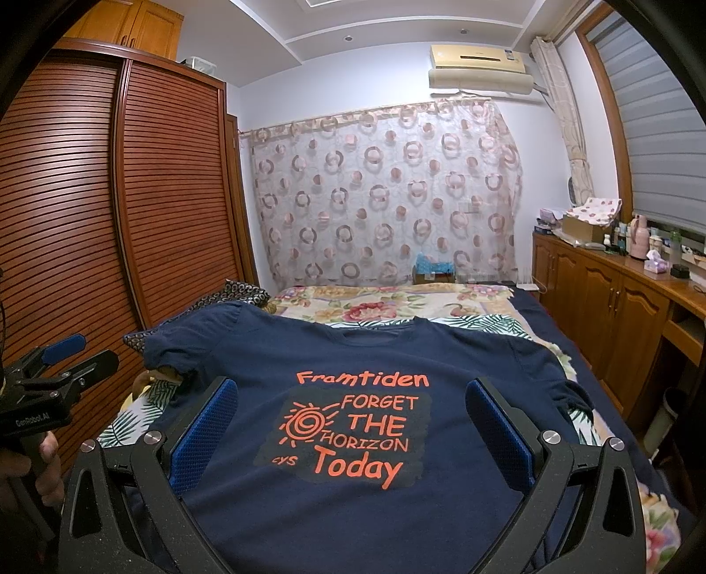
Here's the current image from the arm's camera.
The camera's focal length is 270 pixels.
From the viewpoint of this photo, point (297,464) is 0.255 m away.
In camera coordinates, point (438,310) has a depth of 1.271 m.
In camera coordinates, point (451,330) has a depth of 0.457 m.
